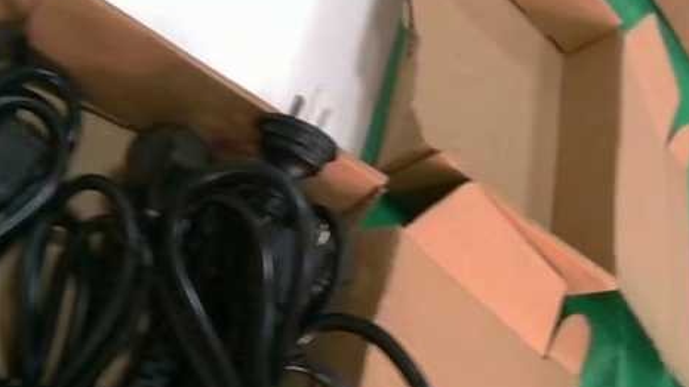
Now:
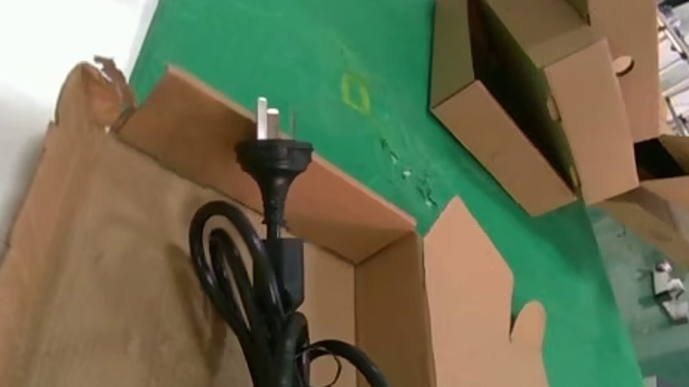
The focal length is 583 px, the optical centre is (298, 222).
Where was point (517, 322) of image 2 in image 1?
[676, 137]
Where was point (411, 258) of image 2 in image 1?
[613, 51]
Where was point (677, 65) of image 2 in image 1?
out of view
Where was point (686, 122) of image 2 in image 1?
out of view
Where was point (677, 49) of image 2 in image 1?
out of view
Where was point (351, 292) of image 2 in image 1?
[561, 71]
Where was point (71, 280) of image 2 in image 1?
[420, 3]
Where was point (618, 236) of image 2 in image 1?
out of view
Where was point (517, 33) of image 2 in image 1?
out of view
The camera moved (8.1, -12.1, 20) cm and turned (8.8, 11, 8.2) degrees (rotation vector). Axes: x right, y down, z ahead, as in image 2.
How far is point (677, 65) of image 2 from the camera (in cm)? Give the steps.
In image 1: out of view, so can't triangulate
Depth ≈ 442.9 cm
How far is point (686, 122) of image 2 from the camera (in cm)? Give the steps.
In image 1: out of view, so can't triangulate
Depth ≈ 489.4 cm
